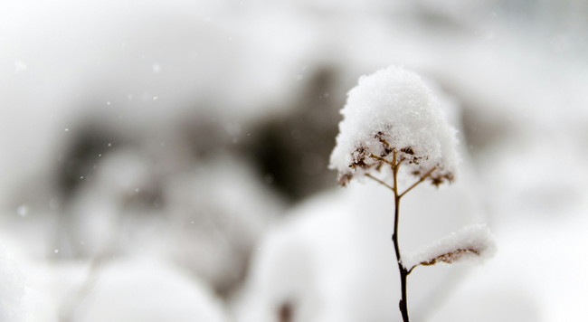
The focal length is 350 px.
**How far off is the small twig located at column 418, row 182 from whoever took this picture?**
174 millimetres

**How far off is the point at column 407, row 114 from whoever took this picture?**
154 millimetres

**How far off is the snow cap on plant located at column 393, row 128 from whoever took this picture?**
150 millimetres

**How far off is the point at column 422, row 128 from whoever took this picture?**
152 millimetres

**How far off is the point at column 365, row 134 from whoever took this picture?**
151 millimetres

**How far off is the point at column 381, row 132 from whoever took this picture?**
150 millimetres

